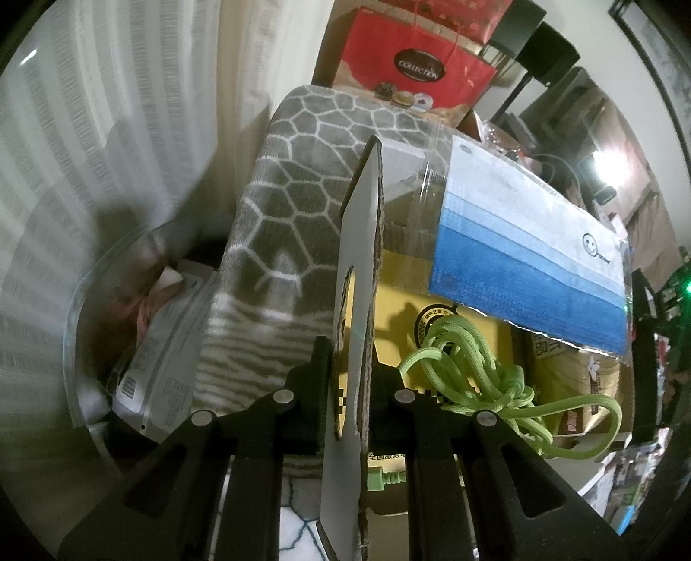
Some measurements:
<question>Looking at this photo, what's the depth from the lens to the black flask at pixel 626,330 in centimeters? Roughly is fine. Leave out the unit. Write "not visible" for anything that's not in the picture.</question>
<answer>not visible</answer>
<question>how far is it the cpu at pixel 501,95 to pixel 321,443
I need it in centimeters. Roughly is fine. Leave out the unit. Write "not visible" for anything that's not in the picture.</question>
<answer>not visible</answer>
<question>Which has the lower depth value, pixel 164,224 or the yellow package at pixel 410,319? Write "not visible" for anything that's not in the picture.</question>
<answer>yellow package at pixel 410,319</answer>
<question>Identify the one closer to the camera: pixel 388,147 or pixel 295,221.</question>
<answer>pixel 388,147</answer>
